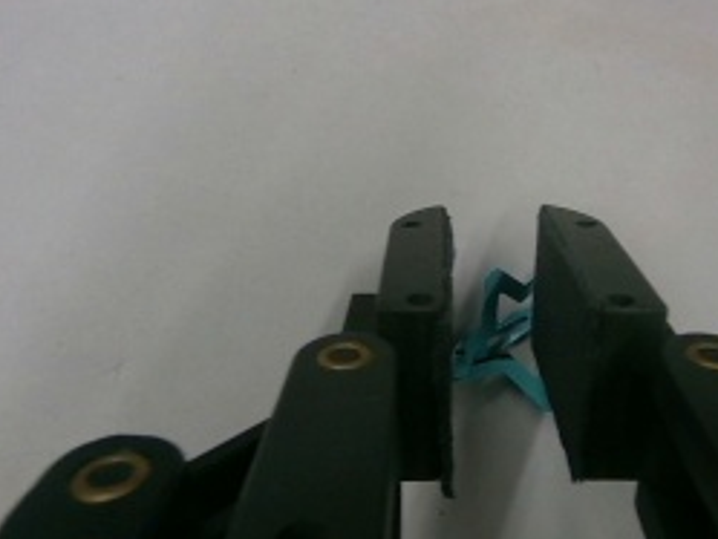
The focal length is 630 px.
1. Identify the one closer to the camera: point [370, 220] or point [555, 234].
Point [555, 234].
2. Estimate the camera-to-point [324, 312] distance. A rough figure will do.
0.11 metres.
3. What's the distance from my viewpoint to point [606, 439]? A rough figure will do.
0.07 metres.
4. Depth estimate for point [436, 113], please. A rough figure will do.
0.12 metres.
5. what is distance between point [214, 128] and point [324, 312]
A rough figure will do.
0.04 metres.
